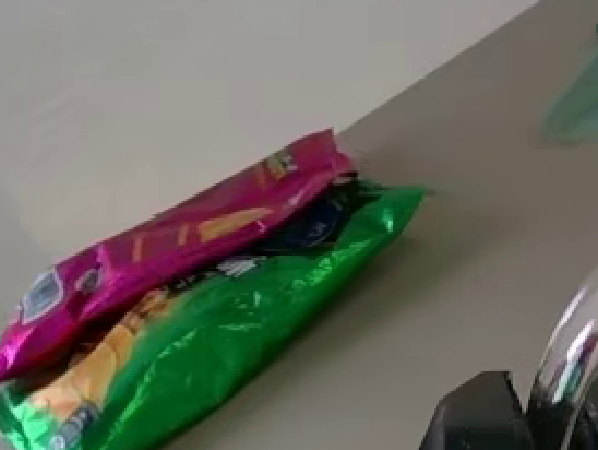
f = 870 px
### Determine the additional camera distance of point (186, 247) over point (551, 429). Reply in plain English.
The additional distance from the camera to point (186, 247), beyond point (551, 429), is 32.6 cm.

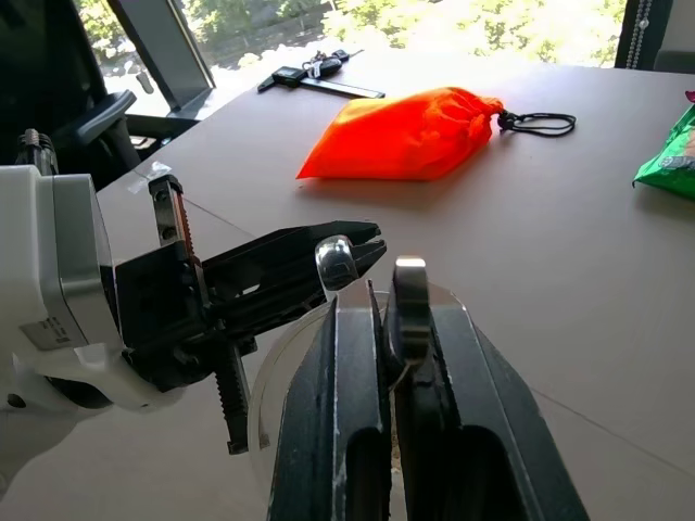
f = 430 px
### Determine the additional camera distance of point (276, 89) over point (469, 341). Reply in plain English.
The additional distance from the camera to point (276, 89), beyond point (469, 341), is 61.1 cm.

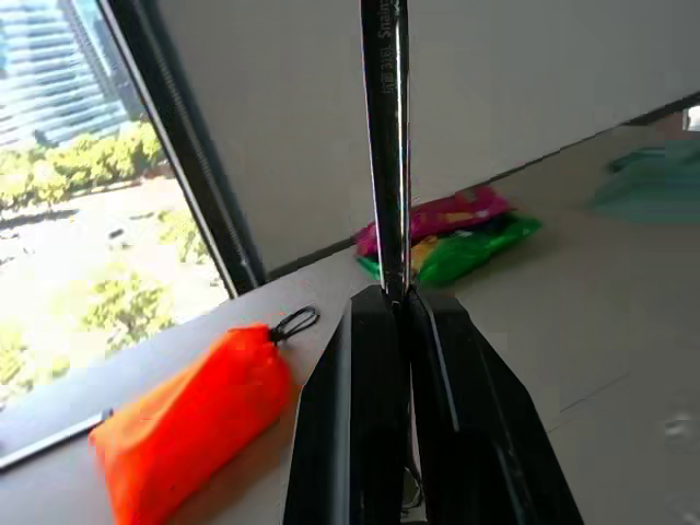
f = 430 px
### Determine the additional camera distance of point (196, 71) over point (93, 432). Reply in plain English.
The additional distance from the camera to point (196, 71), beyond point (93, 432), is 22.4 cm.

